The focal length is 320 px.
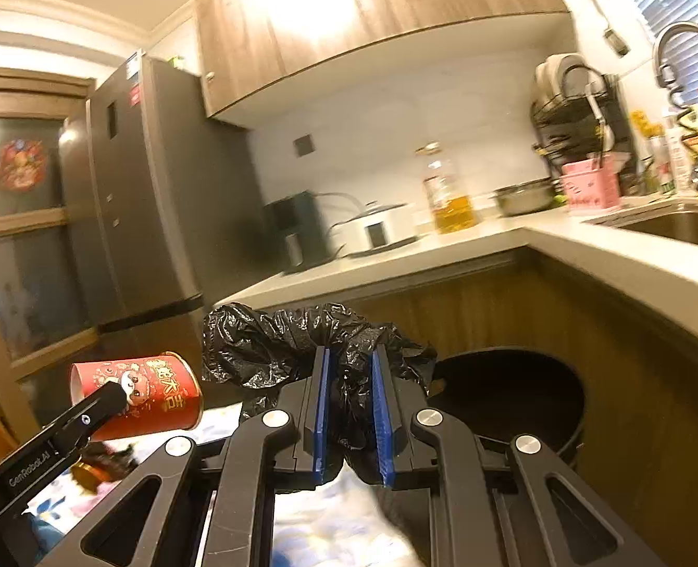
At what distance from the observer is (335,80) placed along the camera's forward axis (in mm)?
1146

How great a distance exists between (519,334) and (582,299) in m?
0.348

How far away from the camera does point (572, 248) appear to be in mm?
434

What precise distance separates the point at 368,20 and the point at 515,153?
2.677 ft

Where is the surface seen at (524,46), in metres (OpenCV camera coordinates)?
(0.797, -1.069, 0.997)

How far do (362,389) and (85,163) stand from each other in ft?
4.767

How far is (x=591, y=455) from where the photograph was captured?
405mm

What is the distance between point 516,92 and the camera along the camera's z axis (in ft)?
3.599

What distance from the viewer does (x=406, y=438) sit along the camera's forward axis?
0.072m

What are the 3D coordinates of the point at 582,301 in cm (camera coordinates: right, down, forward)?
(43.6, 3.6, 48.7)

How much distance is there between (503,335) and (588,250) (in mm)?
500

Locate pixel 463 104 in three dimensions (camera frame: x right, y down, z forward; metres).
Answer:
(0.496, -0.774, 1.178)

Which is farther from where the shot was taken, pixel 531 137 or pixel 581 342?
pixel 531 137

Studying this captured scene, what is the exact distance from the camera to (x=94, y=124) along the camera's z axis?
33.98 inches

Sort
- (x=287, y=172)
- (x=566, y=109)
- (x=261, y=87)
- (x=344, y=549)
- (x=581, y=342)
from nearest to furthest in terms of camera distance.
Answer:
(x=344, y=549) → (x=581, y=342) → (x=566, y=109) → (x=261, y=87) → (x=287, y=172)

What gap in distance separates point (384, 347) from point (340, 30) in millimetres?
1226

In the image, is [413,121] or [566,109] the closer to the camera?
[566,109]

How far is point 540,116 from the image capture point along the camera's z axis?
1.062 meters

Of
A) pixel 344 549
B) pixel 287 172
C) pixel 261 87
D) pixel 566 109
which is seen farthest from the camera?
pixel 287 172

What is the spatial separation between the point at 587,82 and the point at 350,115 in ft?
3.323

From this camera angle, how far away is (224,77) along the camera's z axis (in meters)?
1.048

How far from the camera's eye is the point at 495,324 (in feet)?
2.704

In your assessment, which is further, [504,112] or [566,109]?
[504,112]
